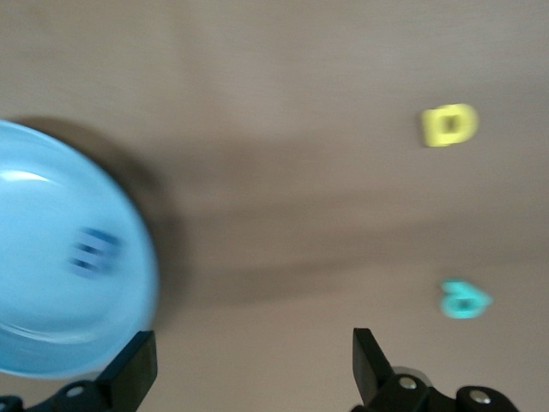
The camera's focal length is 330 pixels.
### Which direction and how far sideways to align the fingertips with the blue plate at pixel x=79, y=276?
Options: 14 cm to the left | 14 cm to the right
14 cm to the left

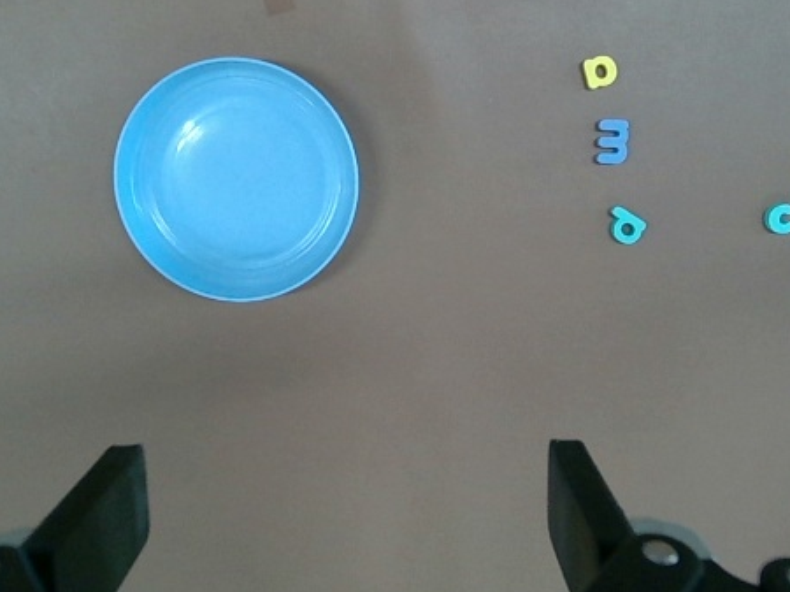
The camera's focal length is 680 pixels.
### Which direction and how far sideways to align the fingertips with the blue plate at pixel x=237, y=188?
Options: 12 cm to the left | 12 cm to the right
12 cm to the left

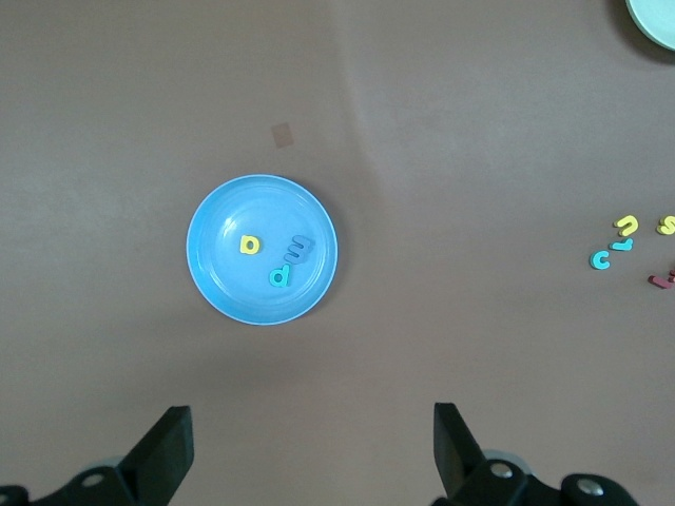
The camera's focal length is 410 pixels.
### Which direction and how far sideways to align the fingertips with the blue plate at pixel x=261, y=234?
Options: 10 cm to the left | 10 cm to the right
10 cm to the left

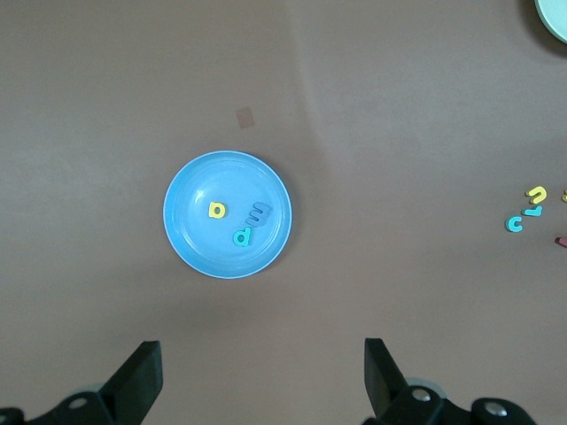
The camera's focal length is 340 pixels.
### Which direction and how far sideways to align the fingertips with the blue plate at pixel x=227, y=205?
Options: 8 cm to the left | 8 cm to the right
8 cm to the left

